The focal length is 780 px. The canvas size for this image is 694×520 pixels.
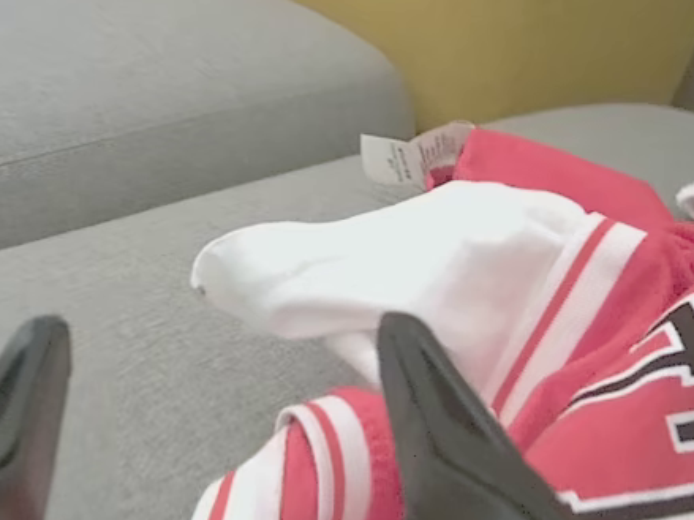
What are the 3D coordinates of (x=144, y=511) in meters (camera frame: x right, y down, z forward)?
(-0.053, 0.067, 0.197)

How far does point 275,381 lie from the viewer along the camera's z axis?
0.252m

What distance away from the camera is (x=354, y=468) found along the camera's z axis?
0.612ft

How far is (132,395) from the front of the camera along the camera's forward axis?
234 millimetres

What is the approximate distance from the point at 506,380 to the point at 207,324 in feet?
0.337

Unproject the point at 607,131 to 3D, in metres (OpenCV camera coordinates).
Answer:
(0.174, -0.087, 0.562)

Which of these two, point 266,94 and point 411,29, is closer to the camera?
point 266,94

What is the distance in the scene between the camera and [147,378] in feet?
0.798

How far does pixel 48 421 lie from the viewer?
0.288 ft

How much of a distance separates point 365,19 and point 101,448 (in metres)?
0.647

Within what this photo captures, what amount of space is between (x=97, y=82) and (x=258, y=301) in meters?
0.367

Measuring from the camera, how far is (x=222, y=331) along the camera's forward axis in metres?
0.271

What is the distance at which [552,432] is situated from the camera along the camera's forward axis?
0.183 meters

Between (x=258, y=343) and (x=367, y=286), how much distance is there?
6.9 centimetres

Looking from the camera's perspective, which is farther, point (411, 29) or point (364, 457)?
point (411, 29)

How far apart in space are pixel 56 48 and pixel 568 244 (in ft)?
1.348

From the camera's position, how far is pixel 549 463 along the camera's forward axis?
174 millimetres

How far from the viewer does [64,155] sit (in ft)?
1.528

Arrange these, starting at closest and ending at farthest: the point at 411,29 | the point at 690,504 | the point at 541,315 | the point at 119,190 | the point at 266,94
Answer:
the point at 690,504 → the point at 541,315 → the point at 119,190 → the point at 266,94 → the point at 411,29

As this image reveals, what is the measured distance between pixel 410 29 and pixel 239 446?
59.6cm

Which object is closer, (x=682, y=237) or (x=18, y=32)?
(x=682, y=237)

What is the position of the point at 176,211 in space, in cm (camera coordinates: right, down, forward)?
(-8.3, -2.4, 36.8)

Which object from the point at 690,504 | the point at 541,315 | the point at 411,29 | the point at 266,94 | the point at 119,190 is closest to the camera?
the point at 690,504
